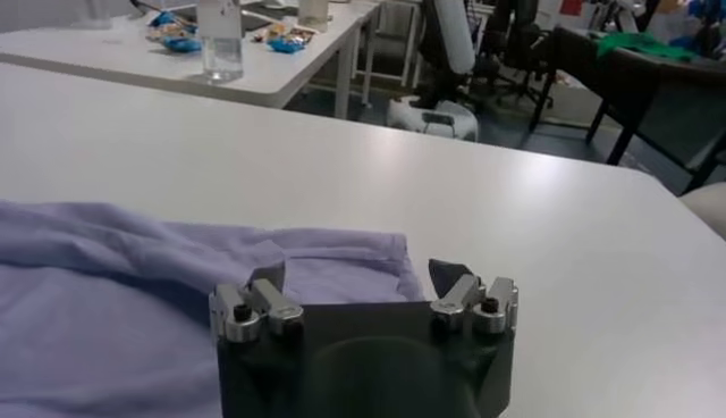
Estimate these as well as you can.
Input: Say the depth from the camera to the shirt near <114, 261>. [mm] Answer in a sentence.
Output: In this image, the depth of the shirt near <114, 261> is roughly 275 mm.
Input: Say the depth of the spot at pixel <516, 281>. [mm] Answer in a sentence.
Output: In this image, the depth of the spot at pixel <516, 281> is roughly 328 mm.
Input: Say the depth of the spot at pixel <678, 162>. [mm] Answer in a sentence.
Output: In this image, the depth of the spot at pixel <678, 162> is roughly 2098 mm.
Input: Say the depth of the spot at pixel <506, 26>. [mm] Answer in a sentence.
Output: In this image, the depth of the spot at pixel <506, 26> is roughly 3486 mm.
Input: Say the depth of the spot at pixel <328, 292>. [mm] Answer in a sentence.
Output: In this image, the depth of the spot at pixel <328, 292> is roughly 284 mm.
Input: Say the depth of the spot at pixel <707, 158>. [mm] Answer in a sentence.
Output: In this image, the depth of the spot at pixel <707, 158> is roughly 1965 mm.
